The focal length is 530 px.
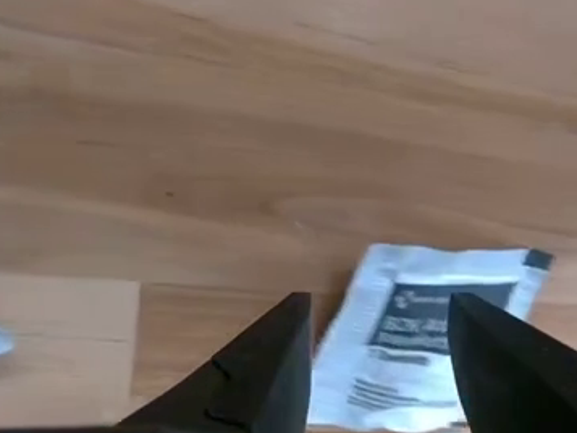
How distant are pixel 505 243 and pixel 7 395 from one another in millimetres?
111

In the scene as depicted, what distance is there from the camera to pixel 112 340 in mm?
110

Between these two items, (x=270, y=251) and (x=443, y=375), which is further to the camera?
(x=443, y=375)

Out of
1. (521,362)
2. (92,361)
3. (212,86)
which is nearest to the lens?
(521,362)

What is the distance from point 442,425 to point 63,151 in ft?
0.373

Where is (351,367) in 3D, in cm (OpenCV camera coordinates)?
(1.5, 3.6, 12.3)

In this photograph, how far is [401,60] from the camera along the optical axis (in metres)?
0.094

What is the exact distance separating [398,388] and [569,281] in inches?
2.00

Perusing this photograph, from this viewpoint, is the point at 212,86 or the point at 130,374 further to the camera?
the point at 130,374

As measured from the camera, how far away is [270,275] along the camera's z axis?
0.110m

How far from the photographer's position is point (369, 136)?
9.9 cm

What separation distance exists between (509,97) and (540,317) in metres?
0.061

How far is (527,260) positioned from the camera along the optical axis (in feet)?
0.394

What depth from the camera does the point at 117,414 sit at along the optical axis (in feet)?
0.392

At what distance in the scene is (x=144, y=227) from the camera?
10.0cm

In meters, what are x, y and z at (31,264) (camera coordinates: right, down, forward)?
(-0.046, 0.009, 0.100)

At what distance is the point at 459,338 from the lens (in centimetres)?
9.4

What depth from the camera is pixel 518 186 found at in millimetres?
110

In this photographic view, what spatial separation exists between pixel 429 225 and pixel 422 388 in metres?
0.046

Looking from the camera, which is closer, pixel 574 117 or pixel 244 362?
pixel 244 362

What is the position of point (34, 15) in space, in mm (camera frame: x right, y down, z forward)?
(-37, -30, 82)

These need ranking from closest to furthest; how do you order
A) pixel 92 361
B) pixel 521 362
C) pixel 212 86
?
pixel 521 362, pixel 212 86, pixel 92 361

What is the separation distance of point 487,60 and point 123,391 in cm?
10.1
